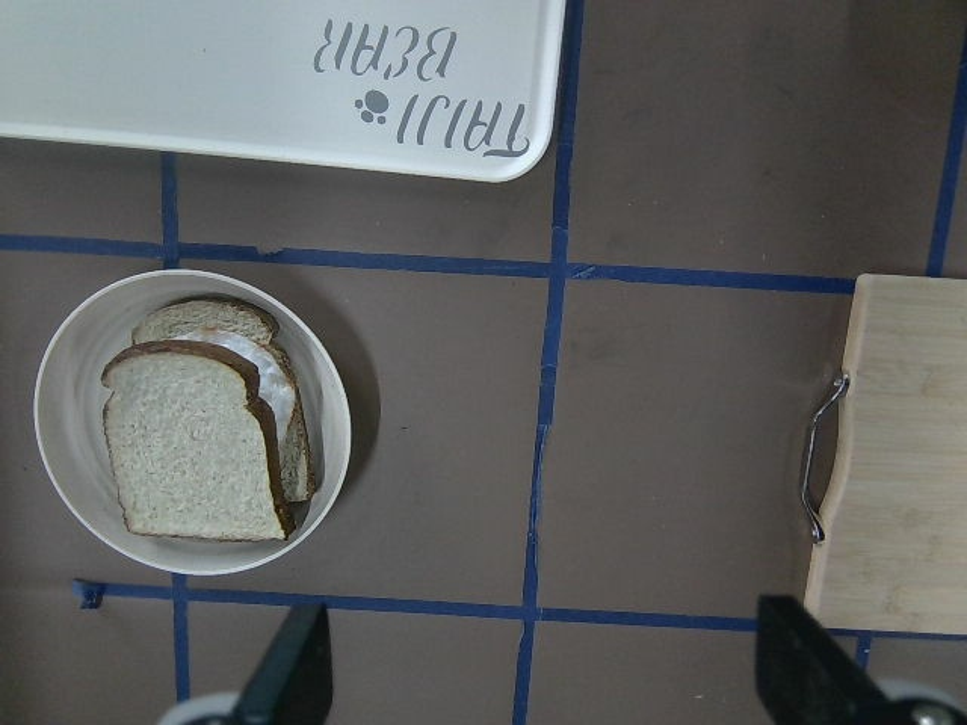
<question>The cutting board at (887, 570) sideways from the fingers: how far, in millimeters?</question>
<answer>Maybe 253 millimeters to the right.</answer>
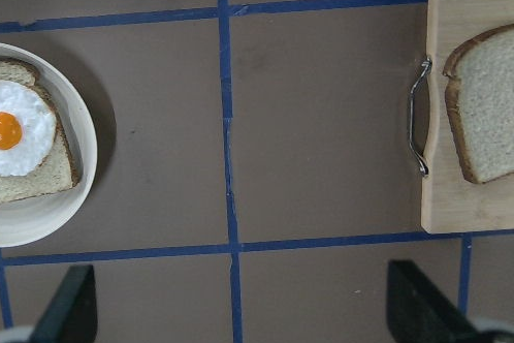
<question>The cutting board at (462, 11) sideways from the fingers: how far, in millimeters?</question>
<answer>Maybe 220 millimeters to the right.</answer>
